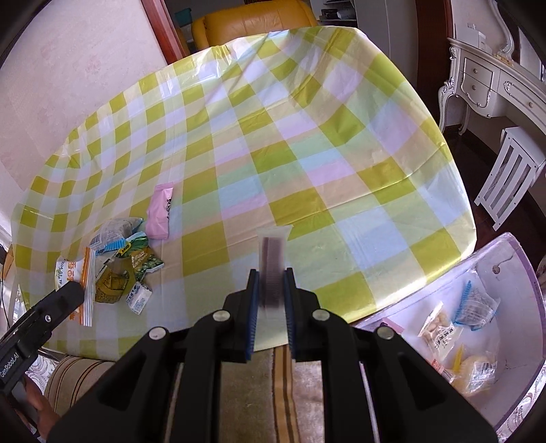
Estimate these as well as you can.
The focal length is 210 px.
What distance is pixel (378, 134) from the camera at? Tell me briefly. Around 23.6 centimeters.
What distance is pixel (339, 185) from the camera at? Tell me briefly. Around 23.2 centimeters.
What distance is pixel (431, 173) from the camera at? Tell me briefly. Around 18.8 centimeters.
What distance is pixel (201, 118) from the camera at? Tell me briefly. Around 40.9 centimeters.
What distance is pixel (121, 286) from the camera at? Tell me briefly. Around 20.5 centimeters.
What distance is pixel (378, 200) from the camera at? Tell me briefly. Around 20.9 centimeters.
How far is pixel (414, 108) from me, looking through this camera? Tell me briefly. Looks like 18.3 centimeters.
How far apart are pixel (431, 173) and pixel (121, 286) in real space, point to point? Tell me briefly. Roughly 39.9 centimeters.
